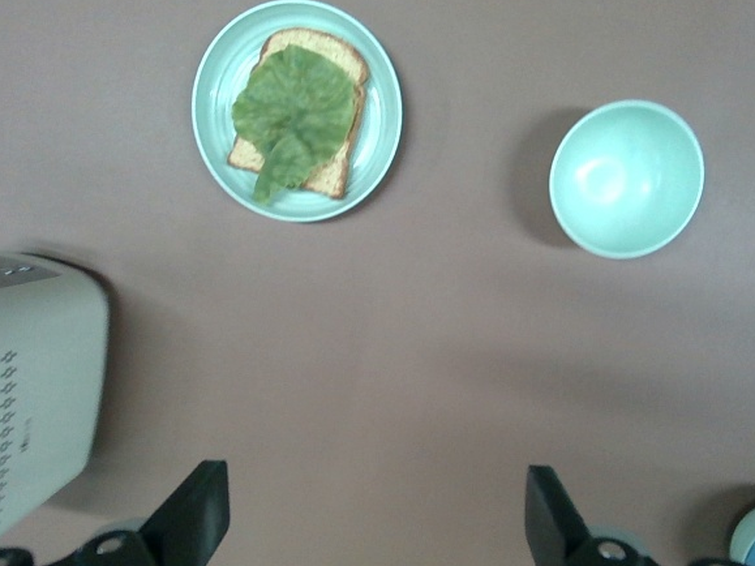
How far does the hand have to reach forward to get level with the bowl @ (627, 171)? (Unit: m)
Roughly 0.333 m ahead of the tips.

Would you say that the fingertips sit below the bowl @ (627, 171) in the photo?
Yes.

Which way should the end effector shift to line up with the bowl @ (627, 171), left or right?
Right, judging by the image.

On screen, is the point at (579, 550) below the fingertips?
Yes.

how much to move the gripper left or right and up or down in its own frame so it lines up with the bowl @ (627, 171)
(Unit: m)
The gripper should go 0.218 m to the right and 0.158 m up.

